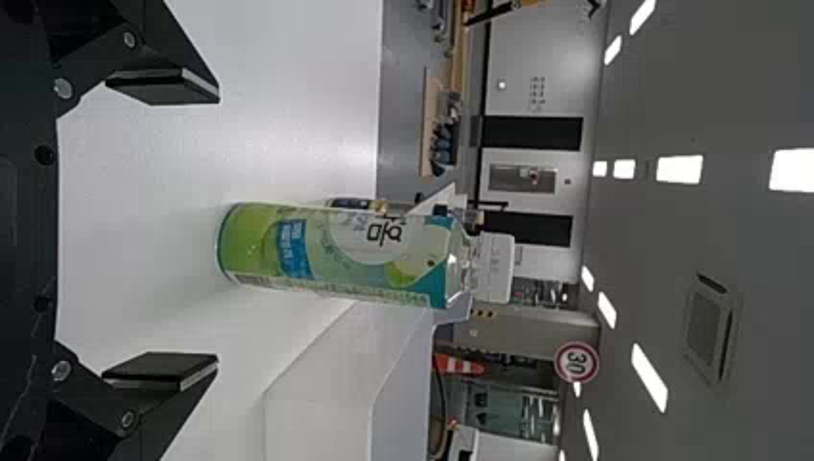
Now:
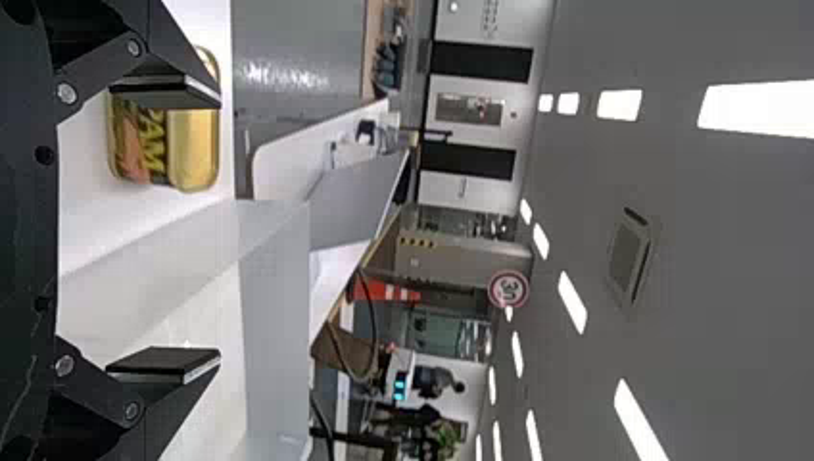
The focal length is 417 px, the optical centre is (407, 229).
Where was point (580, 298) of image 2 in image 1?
[658, 373]
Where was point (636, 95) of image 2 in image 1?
[696, 159]
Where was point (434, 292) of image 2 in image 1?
[494, 365]
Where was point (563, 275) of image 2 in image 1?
[635, 347]
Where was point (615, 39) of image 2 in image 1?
[667, 106]
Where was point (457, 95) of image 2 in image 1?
[510, 165]
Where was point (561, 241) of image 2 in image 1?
[629, 309]
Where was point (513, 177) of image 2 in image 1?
[571, 243]
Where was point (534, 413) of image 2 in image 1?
out of view
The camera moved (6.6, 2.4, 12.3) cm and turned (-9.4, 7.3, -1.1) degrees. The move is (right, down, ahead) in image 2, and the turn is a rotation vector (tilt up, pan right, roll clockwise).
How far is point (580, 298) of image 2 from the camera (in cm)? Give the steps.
Match in image 1: (658, 373)
Lens distortion: small
Without the rotation = (658, 373) rotated by (9.4, -7.3, 1.1) degrees = (580, 297)
Disparity in y = 297 - 298 = -1 px, too small to triangulate
Estimated depth ≈ 514.9 cm
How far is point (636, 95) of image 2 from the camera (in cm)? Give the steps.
Match in image 1: (696, 159)
Lens distortion: small
Without the rotation = (696, 159) rotated by (9.4, -7.3, 1.1) degrees = (634, 99)
Disparity in y = 99 - 95 = 4 px, too small to triangulate
Estimated depth ≈ 433.0 cm
